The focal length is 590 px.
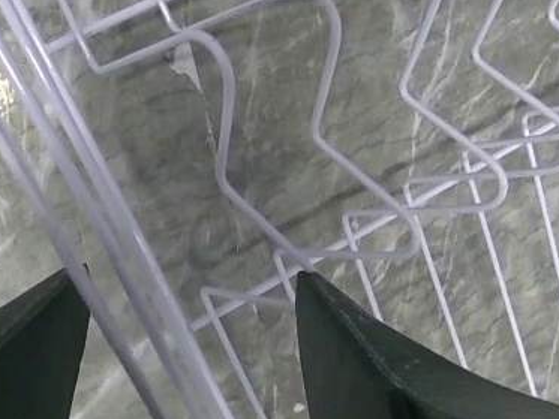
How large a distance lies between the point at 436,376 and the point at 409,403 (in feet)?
0.049

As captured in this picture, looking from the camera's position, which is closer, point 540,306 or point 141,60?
point 141,60

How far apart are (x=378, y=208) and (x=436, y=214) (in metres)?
0.031

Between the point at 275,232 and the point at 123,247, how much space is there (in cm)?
6.4

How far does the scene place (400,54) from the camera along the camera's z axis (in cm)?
25.6

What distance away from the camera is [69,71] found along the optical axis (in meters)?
0.209

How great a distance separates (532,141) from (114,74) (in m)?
0.196

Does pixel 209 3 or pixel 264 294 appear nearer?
pixel 209 3

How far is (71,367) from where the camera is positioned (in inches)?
5.04

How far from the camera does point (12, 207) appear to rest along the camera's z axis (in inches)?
8.25

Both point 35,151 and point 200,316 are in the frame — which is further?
point 200,316

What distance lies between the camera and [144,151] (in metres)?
0.224

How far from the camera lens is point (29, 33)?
0.201 metres

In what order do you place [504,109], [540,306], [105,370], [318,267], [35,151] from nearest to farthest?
[35,151]
[105,370]
[318,267]
[504,109]
[540,306]

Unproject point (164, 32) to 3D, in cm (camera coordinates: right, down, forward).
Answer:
(-4.4, -6.7, 21.9)

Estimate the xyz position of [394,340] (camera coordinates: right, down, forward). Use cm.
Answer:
(1.9, 2.2, 9.9)

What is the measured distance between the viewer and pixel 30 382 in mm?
101

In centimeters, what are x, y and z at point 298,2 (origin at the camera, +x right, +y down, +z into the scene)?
(0.7, -8.3, 23.6)

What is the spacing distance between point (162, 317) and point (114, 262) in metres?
0.031

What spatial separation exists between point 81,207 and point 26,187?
22 mm

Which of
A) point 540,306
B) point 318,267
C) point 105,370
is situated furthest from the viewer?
point 540,306

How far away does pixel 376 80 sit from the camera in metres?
0.254

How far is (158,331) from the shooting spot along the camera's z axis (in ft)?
0.783
